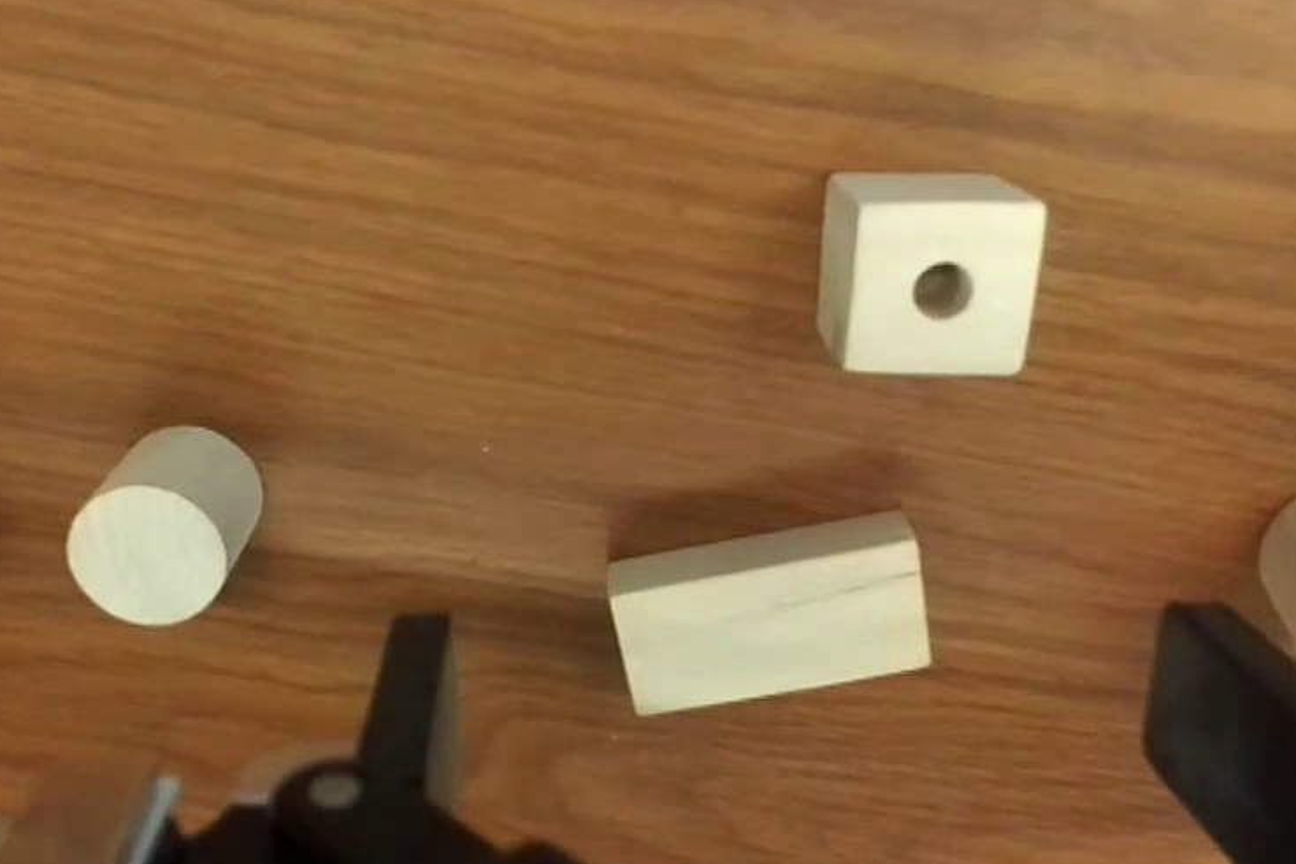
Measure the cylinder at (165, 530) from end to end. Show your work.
Actual size ≈ 4.0 cm
Endpoints: (103, 608), (235, 446)
Apparent size = √((235 − 103)² + (608 − 446)²) = 209 px
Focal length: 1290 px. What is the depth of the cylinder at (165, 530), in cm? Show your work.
Distance = focal length × actual size ÷ apparent size = 1290 × 4.0 ÷ 209 = 24.7 cm
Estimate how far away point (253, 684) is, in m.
0.285
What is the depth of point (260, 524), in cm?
26.9
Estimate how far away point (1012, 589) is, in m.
0.273
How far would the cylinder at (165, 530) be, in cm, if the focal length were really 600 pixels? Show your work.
Distance = focal length × actual size ÷ apparent size = 600 × 4.0 ÷ 209 = 11.5 cm
